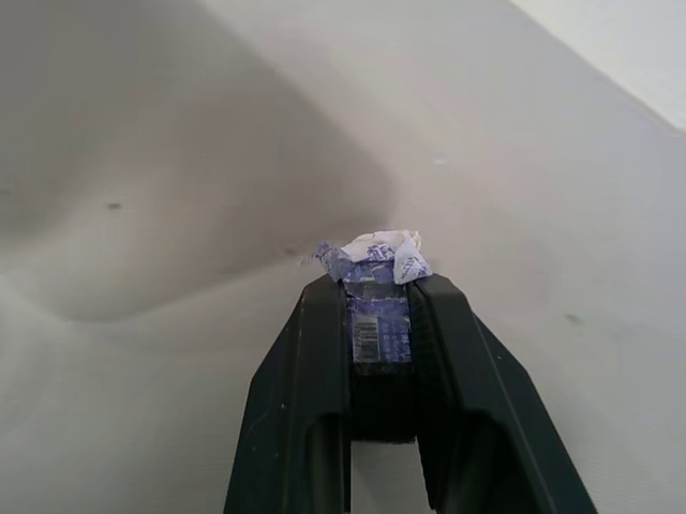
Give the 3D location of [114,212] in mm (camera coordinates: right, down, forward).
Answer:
(-58, -12, 110)

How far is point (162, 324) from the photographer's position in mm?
98

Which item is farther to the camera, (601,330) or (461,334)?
(601,330)

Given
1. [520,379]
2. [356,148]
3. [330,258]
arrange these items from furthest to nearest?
[356,148], [330,258], [520,379]

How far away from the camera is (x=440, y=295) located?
7.5 centimetres

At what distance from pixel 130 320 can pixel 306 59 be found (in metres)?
0.109

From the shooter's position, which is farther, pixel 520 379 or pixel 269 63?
pixel 269 63

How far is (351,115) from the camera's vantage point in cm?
14.2

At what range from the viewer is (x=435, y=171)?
13.6 centimetres

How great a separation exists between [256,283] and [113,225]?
4.0 cm

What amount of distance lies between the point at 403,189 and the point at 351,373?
0.235 feet

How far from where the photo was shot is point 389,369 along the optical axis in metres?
0.074

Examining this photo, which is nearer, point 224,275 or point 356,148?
point 224,275

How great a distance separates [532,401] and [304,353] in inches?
1.34

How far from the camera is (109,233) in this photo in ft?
0.351

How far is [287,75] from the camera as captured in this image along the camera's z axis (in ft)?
0.483

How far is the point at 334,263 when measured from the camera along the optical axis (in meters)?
0.088

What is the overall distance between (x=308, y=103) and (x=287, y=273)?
6.5cm

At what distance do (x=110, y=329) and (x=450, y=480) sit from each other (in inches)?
3.07

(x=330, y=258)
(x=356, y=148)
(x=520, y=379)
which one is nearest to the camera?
(x=520, y=379)

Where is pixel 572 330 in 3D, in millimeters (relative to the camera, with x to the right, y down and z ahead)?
(62, 19, 111)

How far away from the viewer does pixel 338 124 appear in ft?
0.456

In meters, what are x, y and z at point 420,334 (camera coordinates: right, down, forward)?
(0.014, 0.013, 0.071)
